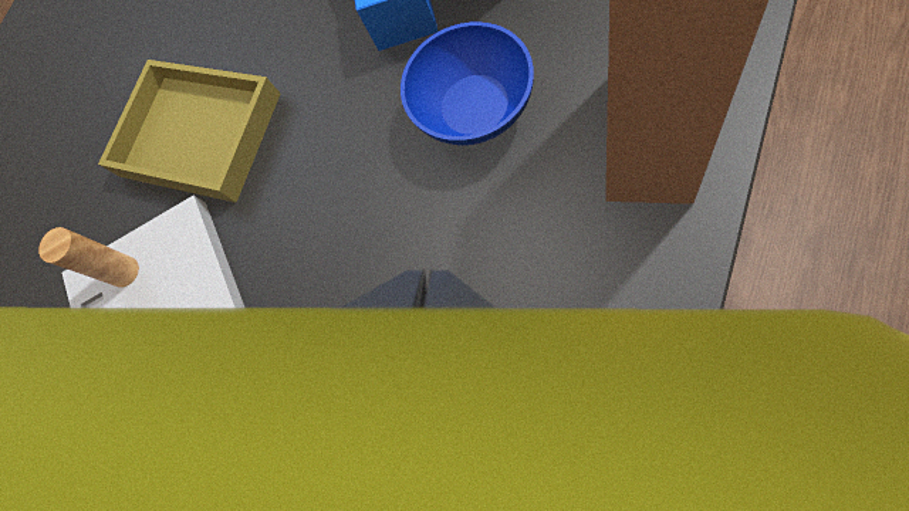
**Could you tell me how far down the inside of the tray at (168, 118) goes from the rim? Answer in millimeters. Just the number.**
16

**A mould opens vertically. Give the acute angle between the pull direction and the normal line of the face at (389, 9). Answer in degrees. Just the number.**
90

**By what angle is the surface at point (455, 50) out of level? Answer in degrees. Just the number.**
60

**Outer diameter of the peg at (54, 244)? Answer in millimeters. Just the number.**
21

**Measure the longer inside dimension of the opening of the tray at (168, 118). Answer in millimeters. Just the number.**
95

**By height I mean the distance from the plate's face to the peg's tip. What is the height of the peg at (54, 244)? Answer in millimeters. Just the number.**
56

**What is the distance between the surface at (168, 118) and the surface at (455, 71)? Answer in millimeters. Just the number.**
218

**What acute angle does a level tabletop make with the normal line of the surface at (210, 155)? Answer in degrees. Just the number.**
90

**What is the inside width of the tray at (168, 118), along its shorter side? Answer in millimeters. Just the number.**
78

